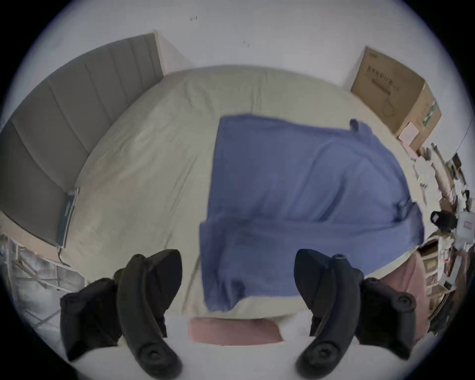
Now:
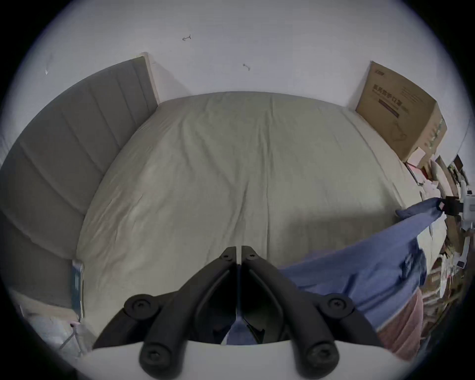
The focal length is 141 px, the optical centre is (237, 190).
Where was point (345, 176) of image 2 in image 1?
[329, 122]
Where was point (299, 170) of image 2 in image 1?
[285, 111]
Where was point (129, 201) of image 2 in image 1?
[135, 132]
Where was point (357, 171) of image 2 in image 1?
[342, 123]
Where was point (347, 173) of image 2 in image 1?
[331, 121]
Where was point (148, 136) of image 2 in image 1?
[155, 94]
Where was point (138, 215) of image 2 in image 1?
[142, 138]
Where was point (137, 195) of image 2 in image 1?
[143, 127]
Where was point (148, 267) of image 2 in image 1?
[142, 171]
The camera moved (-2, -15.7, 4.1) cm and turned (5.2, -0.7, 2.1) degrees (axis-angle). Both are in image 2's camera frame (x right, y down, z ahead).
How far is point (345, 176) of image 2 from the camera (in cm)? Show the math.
In image 1: (329, 122)
Lens distortion: too large to triangulate
Depth by eye ≈ 33.2 cm
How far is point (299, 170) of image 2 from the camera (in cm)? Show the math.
In image 1: (285, 111)
Lens distortion: too large to triangulate
Depth by eye ≈ 34.0 cm
